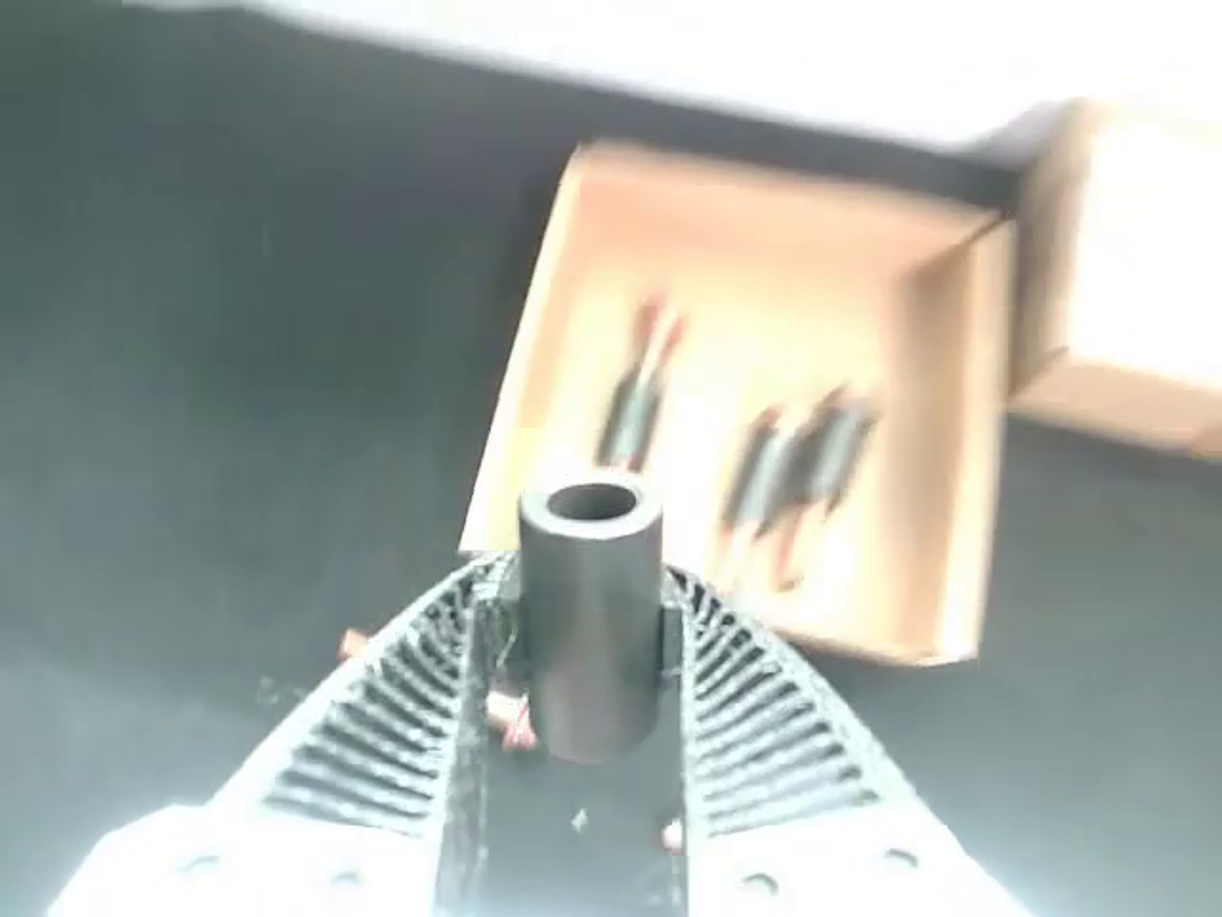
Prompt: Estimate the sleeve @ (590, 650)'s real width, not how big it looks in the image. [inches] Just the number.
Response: 0.8

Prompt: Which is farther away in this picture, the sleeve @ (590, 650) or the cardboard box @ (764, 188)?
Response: cardboard box

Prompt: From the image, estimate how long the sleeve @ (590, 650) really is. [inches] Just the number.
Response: 1.7

